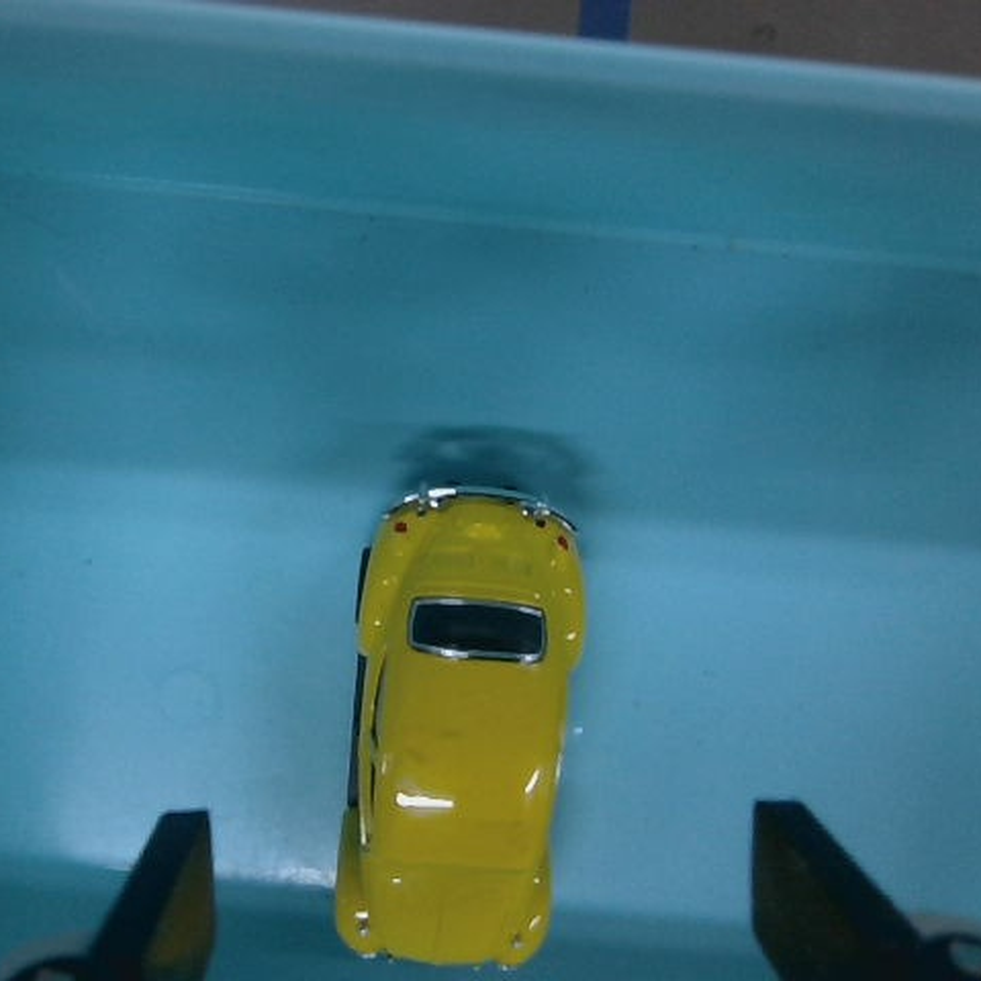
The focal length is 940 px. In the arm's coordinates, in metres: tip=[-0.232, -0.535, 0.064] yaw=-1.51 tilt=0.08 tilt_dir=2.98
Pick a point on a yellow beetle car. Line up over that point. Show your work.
Yellow beetle car: at (462, 746)
Going straight down, the gripper lands at: (472, 775)
Gap right in the image ≈ -0.002 m
Gap up in the image ≈ 0.005 m
Image right, in the arm's axes = (cos(yaw), sin(yaw)) = (cos(-1.51), sin(-1.51)) = (0.061, -0.998)
Image up, in the arm's axes = (-sin(yaw), cos(yaw)) = (0.998, 0.061)
Move = gap right × image right + gap up × image up = -0.002 × (0.061, -0.998) + 0.005 × (0.998, 0.061) = (0.005, 0.002) m
Target = tip + move = (-0.232, -0.535) + (0.005, 0.002) = (-0.227, -0.533) m
Length of the move = √(0.005² + 0.002²) = 0.005 m
Lined up before moving (within 0.02 m)? 0.005 < 0.02, so yes
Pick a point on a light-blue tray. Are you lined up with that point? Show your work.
Light-blue tray: at (119, 614)
Going straight down, the gripper lands at: (472, 775)
Gap right in the image ≈ -0.078 m
Gap up in the image ≈ 0.022 m
Image right, in the arm's axes = (cos(yaw), sin(yaw)) = (cos(-1.51), sin(-1.51)) = (0.061, -0.998)
Image up, in the arm's axes = (-sin(yaw), cos(yaw)) = (0.998, 0.061)
Move = gap right × image right + gap up × image up = -0.078 × (0.061, -0.998) + 0.022 × (0.998, 0.061) = (0.017, 0.079) m
Target = tip + move = (-0.232, -0.535) + (0.017, 0.079) = (-0.215, -0.456) m
Length of the move = √(0.017² + 0.079²) = 0.081 m
Lined up (within 0.02 m)? 0.081 ≥ 0.02, so no
